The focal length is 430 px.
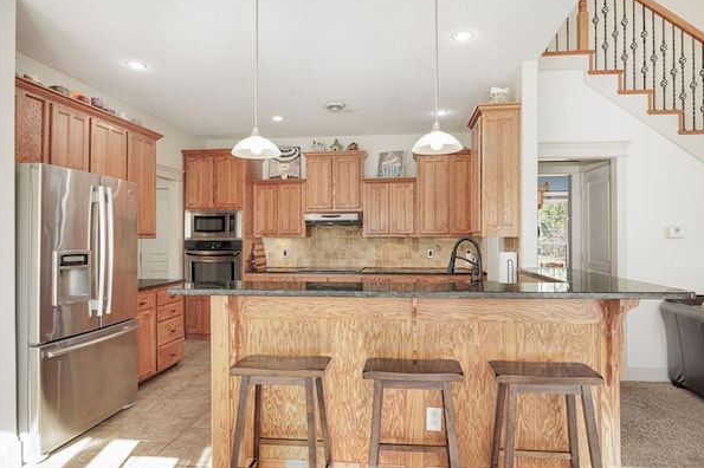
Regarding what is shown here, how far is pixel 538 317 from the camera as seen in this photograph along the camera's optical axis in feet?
7.10

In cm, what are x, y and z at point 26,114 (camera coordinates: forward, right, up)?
(286, -217, 80)

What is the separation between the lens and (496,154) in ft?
11.3

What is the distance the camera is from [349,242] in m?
5.91

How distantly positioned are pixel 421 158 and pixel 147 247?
3699 millimetres

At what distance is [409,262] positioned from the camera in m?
5.75

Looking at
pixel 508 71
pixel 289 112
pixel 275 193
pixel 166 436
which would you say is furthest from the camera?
pixel 275 193

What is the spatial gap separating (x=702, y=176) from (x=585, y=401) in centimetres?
318

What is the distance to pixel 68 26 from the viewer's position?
9.27 ft

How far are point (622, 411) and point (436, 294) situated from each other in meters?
2.40

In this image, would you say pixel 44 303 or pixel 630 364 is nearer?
pixel 44 303

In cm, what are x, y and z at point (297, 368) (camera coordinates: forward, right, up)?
(200, -26, -63)

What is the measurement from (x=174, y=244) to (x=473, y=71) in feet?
13.6

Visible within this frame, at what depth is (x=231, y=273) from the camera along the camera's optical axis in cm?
557

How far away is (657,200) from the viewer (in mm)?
3881

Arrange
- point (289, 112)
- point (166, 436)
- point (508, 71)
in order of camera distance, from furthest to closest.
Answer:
point (289, 112) → point (508, 71) → point (166, 436)

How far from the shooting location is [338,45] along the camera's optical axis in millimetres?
3100

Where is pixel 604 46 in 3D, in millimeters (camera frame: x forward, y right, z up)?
(4112, 2447, 1820)

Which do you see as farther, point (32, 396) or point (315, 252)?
point (315, 252)

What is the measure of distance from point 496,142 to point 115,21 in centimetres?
287

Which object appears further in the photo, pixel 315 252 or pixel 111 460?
pixel 315 252

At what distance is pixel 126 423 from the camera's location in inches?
123

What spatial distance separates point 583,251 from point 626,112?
1532mm
